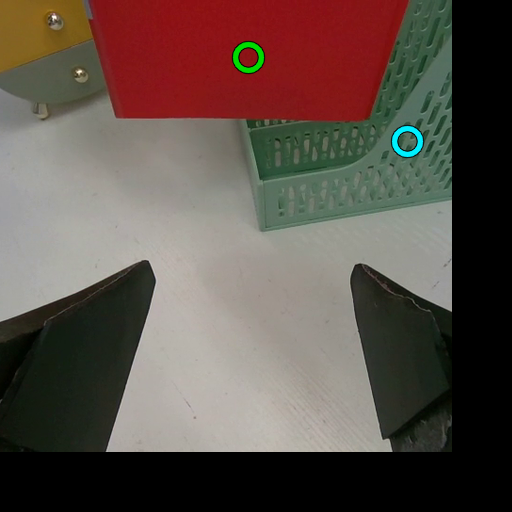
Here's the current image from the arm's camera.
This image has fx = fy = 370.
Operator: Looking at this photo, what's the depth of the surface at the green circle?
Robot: 286 mm
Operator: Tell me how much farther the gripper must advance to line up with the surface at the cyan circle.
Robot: 219 mm
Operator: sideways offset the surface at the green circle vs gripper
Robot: left by 10 mm
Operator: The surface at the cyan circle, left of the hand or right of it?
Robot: right
